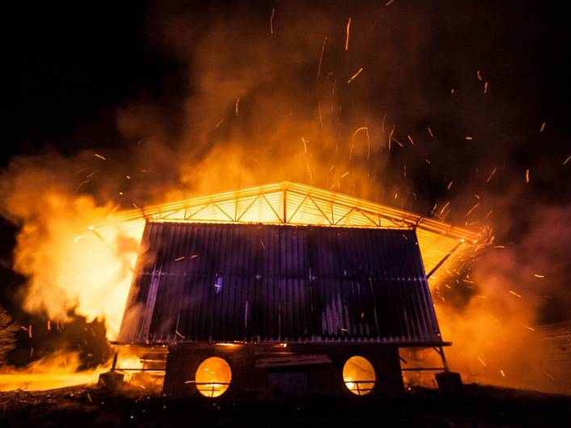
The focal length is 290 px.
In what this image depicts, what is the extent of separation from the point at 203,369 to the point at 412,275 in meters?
10.6

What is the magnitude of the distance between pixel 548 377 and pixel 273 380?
1683 centimetres

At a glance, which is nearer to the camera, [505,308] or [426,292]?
[426,292]

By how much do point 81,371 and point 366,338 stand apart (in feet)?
72.3

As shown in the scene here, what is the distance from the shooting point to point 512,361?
18.8m

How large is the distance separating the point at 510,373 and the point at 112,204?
2467 cm

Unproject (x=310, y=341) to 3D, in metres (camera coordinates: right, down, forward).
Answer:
(0.87, 4.53, 10.24)

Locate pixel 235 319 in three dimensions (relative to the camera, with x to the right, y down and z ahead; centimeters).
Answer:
(-183, 383, 1034)

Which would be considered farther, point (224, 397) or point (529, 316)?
point (529, 316)

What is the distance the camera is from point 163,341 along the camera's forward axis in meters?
9.82

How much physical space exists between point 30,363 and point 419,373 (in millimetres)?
27719

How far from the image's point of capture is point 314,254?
11.8 metres

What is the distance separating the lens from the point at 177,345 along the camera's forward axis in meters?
9.93

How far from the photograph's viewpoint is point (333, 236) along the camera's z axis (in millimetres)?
12315

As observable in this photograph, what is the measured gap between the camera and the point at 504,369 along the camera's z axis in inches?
750

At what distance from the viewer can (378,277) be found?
11700 mm

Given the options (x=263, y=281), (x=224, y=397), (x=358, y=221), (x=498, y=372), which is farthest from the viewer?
(x=498, y=372)

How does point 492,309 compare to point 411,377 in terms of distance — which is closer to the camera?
point 411,377

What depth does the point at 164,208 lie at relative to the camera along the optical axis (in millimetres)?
11804

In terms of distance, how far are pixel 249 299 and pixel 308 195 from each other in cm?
495

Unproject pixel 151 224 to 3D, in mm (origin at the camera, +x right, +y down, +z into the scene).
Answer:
(-5600, 469, 11794)

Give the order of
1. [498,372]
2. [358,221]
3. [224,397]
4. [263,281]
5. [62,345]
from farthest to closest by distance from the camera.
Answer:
[62,345], [498,372], [358,221], [263,281], [224,397]

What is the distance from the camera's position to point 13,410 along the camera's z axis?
22.7 ft
